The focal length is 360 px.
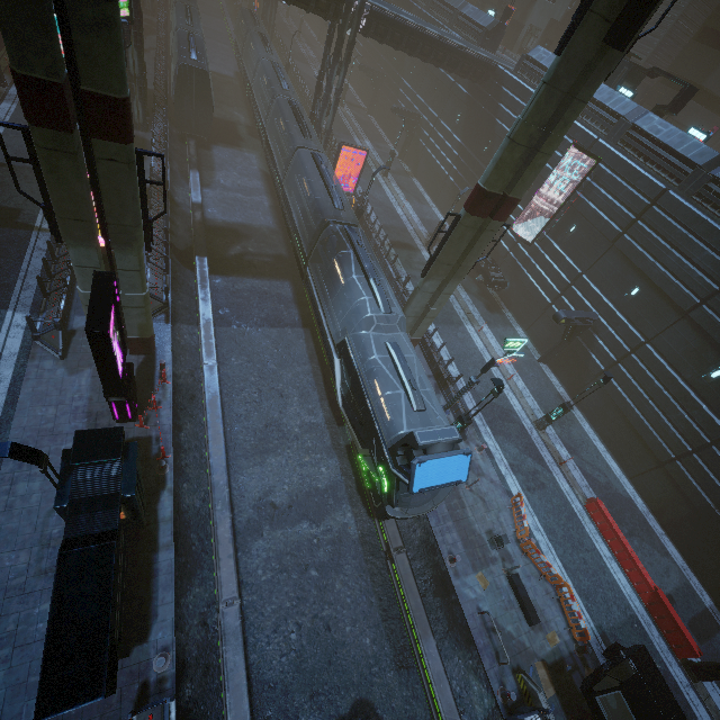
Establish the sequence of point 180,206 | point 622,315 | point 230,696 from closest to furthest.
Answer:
point 230,696
point 622,315
point 180,206

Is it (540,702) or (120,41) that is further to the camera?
(540,702)

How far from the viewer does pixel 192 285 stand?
20.8 m

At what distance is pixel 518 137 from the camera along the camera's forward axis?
12.9m

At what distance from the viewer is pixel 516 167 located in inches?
542

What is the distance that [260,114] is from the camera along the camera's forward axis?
3120 cm

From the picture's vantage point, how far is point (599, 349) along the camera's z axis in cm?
2330

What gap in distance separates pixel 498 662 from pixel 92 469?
15.3 m

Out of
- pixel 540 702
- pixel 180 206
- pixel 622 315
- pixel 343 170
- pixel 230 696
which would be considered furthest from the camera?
pixel 343 170

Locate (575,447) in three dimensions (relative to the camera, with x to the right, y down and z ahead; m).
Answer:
(13.30, 5.38, 22.22)

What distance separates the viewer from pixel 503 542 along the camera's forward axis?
1545 cm

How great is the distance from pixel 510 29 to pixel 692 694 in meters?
61.7

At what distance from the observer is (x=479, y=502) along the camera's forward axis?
1739 cm

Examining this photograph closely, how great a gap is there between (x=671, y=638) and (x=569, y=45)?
78.6ft

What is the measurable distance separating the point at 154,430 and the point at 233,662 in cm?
839

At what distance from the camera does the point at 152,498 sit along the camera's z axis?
41.9 feet

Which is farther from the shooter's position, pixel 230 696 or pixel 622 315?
pixel 622 315

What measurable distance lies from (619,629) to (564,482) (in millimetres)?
6600

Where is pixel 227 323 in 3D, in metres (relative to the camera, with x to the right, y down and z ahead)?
(-7.39, -2.04, 20.12)

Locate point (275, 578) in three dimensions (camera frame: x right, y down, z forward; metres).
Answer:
(-3.19, 8.21, 13.52)

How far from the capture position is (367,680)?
1262 centimetres

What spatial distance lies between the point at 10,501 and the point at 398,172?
41021mm

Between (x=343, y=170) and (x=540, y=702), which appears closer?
(x=540, y=702)
